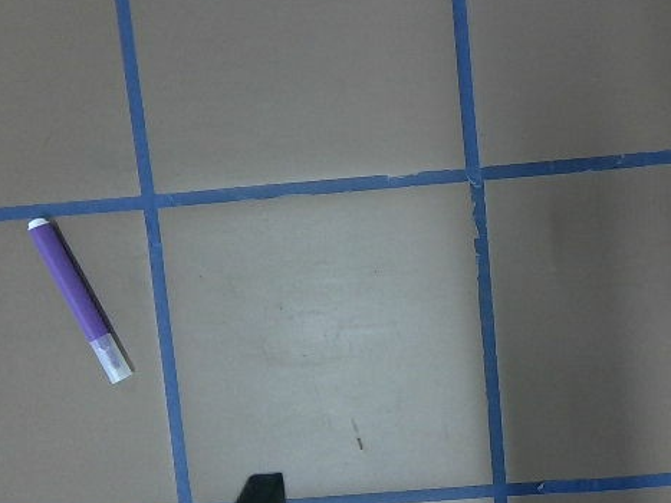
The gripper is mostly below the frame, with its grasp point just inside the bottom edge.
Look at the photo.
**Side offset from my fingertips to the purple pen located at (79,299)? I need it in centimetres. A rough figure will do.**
28 centimetres to the left

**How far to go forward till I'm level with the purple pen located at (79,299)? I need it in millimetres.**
334 millimetres

